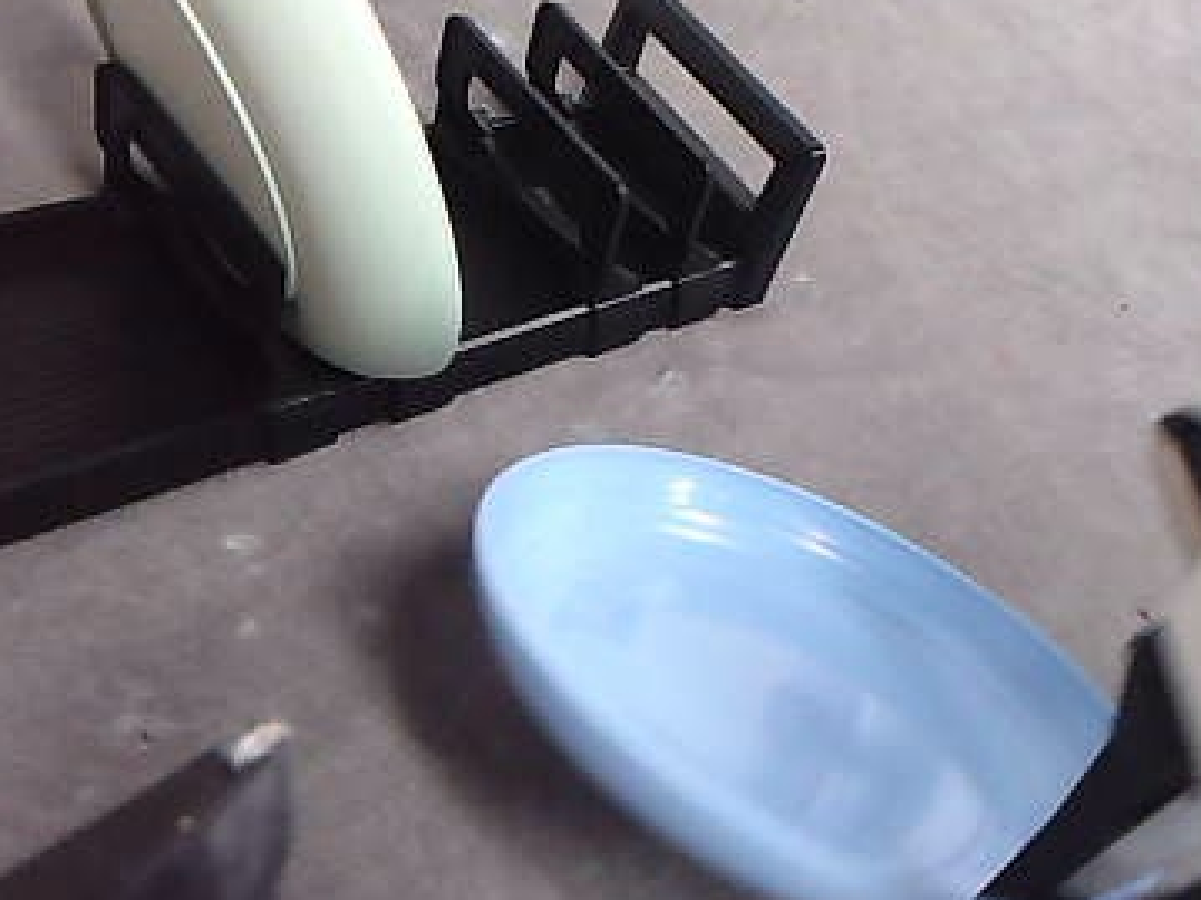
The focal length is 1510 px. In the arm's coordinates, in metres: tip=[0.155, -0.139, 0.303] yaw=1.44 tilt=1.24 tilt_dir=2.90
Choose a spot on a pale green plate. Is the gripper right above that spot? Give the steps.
Pale green plate: pixel (265, 35)
Going straight down, the gripper lands: below the image
Offset right in the image ≈ -0.100 m
Offset up in the image ≈ 0.260 m
Image right, in the arm's axes = (cos(yaw), sin(yaw)) = (cos(1.44), sin(1.44)) = (0.130, 0.991)
Image up, in the arm's axes = (-sin(yaw), cos(yaw)) = (-0.991, 0.130)
Move = offset right × image right + offset up × image up = -0.100 × (0.130, 0.991) + 0.260 × (-0.991, 0.130) = (-0.271, -0.065) m
Target = tip + move = (0.155, -0.139) + (-0.271, -0.065) = (-0.116, -0.204) m
Length of the move = √((-0.271)² + (-0.065)²) = 0.279 m
Lined up (within 0.02 m)? 0.279 ≥ 0.02, so no
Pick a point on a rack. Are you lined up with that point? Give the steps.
Rack: pixel (31, 349)
Going straight down, the gripper lands: below the image
Offset right in the image ≈ -0.169 m
Offset up in the image ≈ 0.298 m
Image right, in the arm's axes = (cos(yaw), sin(yaw)) = (cos(1.44), sin(1.44)) = (0.130, 0.991)
Image up, in the arm's axes = (-sin(yaw), cos(yaw)) = (-0.991, 0.130)
Move = offset right × image right + offset up × image up = -0.169 × (0.130, 0.991) + 0.298 × (-0.991, 0.130) = (-0.317, -0.129) m
Target = tip + move = (0.155, -0.139) + (-0.317, -0.129) = (-0.162, -0.268) m
Length of the move = √((-0.317)² + (-0.129)²) = 0.342 m
Lined up (within 0.02 m)? 0.342 ≥ 0.02, so no
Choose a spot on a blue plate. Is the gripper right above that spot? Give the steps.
Blue plate: pixel (764, 667)
Going straight down, the gripper lands: below the image
Offset right in the image ≈ 0.065 m
Offset up in the image ≈ 0.217 m
Image right, in the arm's axes = (cos(yaw), sin(yaw)) = (cos(1.44), sin(1.44)) = (0.130, 0.991)
Image up, in the arm's axes = (-sin(yaw), cos(yaw)) = (-0.991, 0.130)
Move = offset right × image right + offset up × image up = 0.065 × (0.130, 0.991) + 0.217 × (-0.991, 0.130) = (-0.207, 0.093) m
Target = tip + move = (0.155, -0.139) + (-0.207, 0.093) = (-0.052, -0.046) m
Length of the move = √((-0.207)² + 0.093²) = 0.227 m
Lined up (within 0.02 m)? 0.227 ≥ 0.02, so no
